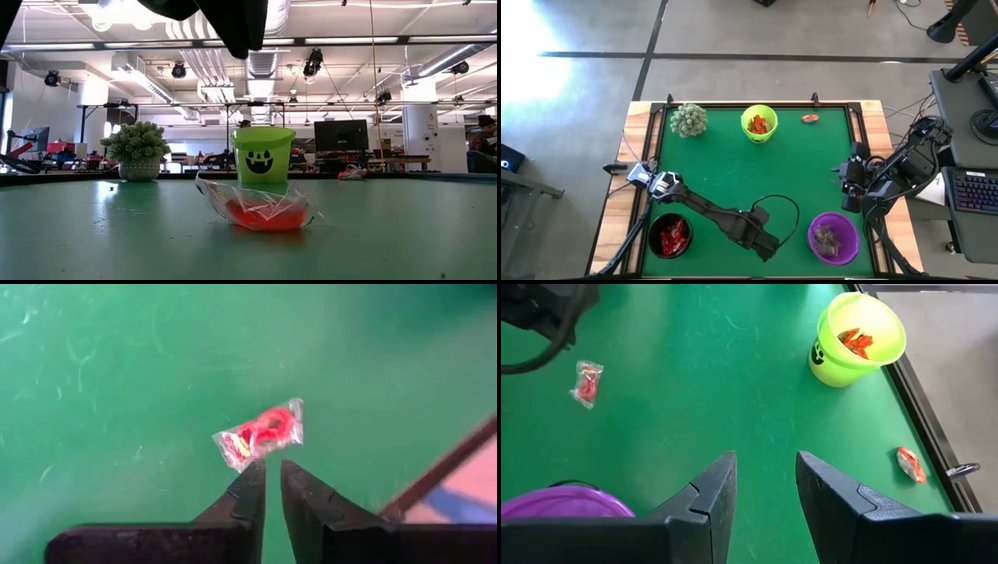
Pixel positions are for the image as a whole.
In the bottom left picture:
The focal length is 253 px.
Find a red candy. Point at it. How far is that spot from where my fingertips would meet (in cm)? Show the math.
Where the fingertips would meet: pixel (274, 470), depth ≈ 11.0 cm
Red candy: pixel (261, 433), depth ≈ 20.1 cm
Forward = object depth - fingertip depth = 20.1 - 11.0 = 9.1 cm
Right of the fingertips ≈ -0.2 cm
Down from the fingertips ≈ -1.3 cm
Distance = √(forward² + right² + down²) = √(9.1² + (-0.2)² + (-1.3)²) = 9.2 cm
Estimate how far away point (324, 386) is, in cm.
20.5
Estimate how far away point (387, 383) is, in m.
0.209
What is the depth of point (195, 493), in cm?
21.1
